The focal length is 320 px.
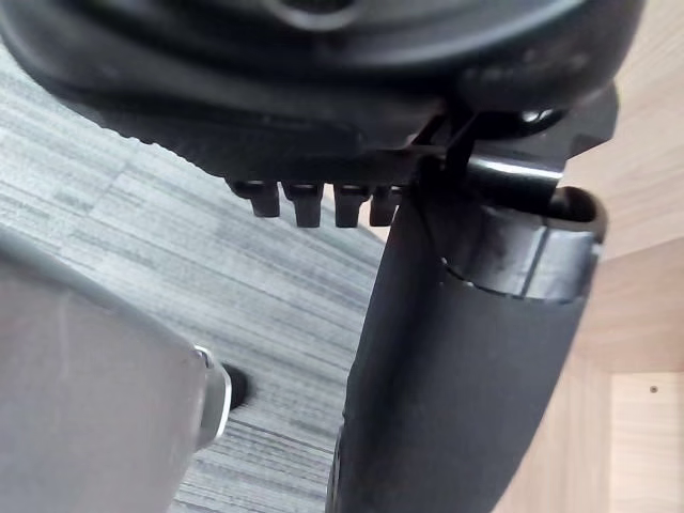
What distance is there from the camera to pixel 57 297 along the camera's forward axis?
87 millimetres

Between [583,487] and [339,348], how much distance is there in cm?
49.0

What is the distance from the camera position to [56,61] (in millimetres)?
37

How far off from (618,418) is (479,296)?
780 mm

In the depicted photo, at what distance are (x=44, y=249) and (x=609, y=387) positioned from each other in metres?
0.965

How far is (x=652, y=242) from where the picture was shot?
1.072 ft

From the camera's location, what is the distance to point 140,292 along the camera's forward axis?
17.79 inches

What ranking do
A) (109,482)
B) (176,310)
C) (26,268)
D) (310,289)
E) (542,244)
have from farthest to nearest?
(310,289) → (176,310) → (109,482) → (26,268) → (542,244)

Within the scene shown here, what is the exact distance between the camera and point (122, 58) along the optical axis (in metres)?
0.037

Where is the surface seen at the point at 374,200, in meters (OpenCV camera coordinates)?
(0.008, -0.028, 0.124)

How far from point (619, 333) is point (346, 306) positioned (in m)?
0.426

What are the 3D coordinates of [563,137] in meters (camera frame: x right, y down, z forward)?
(0.034, -0.022, 0.052)

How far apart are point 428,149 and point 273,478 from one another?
50.9cm

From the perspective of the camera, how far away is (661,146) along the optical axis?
0.861ft

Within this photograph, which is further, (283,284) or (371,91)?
(283,284)

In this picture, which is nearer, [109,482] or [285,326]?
[109,482]

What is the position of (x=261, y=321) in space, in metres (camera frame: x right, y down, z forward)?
(-0.145, 0.075, 0.498)

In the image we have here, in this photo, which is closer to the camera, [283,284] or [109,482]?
[109,482]

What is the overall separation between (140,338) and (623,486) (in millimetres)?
775

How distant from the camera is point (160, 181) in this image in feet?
1.654

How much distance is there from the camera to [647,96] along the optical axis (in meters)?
0.242

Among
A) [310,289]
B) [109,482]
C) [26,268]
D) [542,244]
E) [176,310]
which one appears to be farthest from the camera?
[310,289]

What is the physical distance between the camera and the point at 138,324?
12.4cm
